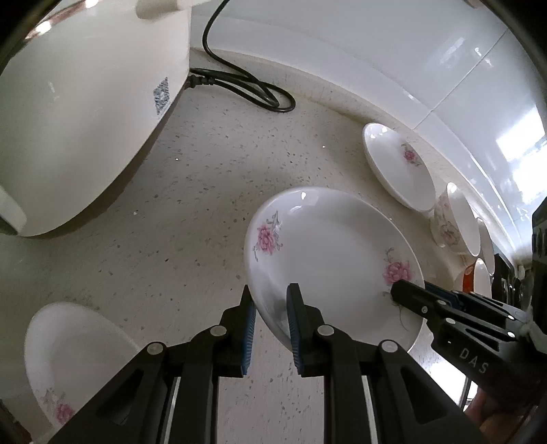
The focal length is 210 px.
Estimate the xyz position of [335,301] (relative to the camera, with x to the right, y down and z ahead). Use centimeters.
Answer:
(5.0, 5.3, 15.2)

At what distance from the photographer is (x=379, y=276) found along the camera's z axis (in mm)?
171

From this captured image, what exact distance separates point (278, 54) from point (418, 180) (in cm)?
27.1

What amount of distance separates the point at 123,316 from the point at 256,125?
8.87 inches

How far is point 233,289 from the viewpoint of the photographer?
0.148 metres

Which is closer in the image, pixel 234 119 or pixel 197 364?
pixel 197 364

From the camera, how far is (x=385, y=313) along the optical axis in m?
0.152

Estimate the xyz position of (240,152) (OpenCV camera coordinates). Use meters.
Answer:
(-0.029, -0.078, 0.193)

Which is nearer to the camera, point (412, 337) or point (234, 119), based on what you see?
point (412, 337)

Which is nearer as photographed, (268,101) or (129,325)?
(129,325)

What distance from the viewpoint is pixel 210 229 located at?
0.159 meters

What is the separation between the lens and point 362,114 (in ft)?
0.897

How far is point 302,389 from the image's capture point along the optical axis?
0.427 feet

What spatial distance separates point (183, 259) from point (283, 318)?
0.274ft

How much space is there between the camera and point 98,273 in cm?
12.2

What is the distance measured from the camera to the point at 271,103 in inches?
9.11

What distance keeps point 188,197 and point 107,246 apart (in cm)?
8.1

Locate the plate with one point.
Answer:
(328,252)
